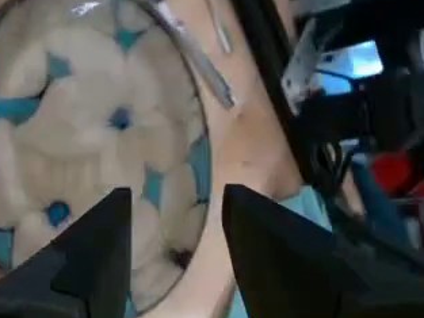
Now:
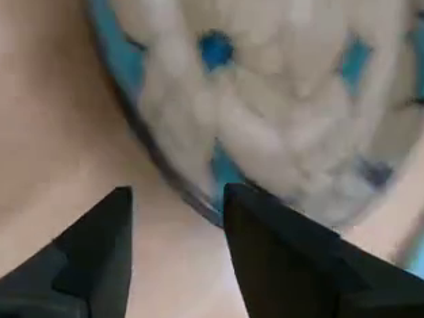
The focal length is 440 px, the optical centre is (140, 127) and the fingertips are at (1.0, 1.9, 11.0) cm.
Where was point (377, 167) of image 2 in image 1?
[180, 252]
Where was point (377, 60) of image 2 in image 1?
[166, 182]
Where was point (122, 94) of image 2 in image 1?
[1, 266]
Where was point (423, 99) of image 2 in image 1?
[204, 199]
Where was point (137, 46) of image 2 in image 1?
[7, 231]
